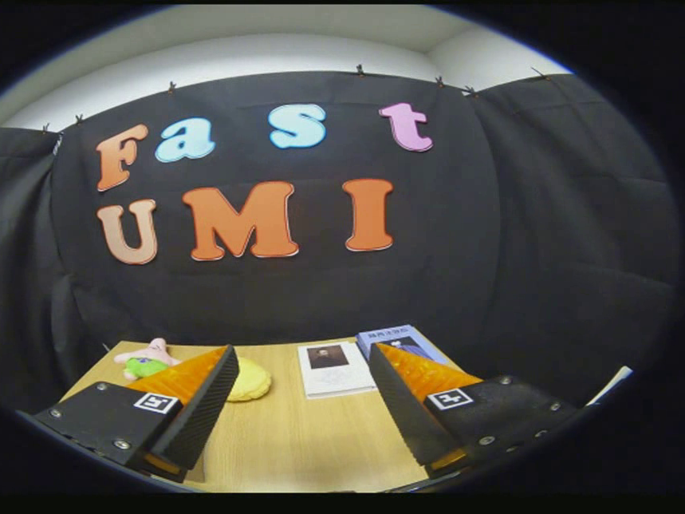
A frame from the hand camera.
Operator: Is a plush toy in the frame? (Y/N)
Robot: Y
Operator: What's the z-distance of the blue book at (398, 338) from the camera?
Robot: 796 millimetres
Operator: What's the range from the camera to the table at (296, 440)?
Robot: 412 millimetres
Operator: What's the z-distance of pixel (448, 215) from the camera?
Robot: 939 millimetres
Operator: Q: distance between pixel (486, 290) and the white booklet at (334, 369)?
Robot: 782 millimetres
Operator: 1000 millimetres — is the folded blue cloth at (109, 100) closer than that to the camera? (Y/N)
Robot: I don't see the folded blue cloth anywhere in the frame.
